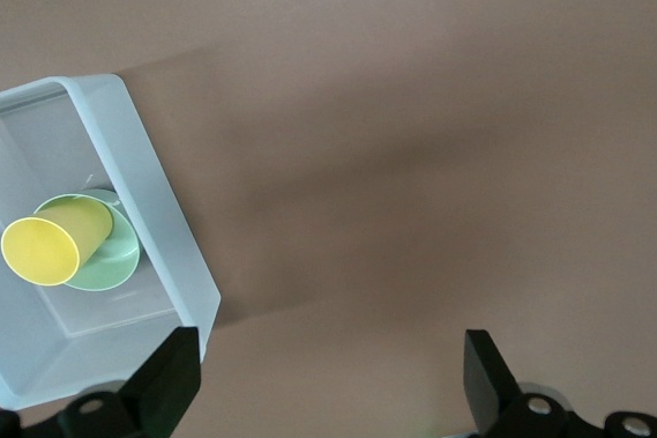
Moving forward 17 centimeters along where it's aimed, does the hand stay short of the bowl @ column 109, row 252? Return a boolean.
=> True
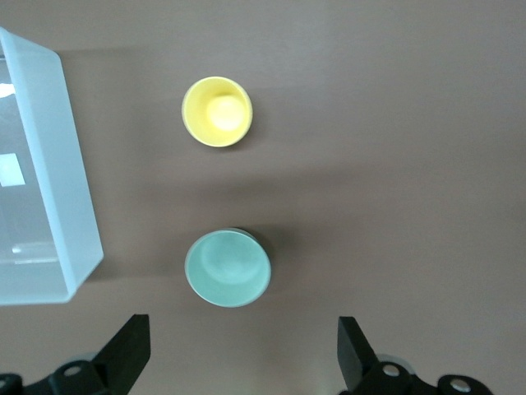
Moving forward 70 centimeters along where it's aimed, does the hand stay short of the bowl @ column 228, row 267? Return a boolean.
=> False
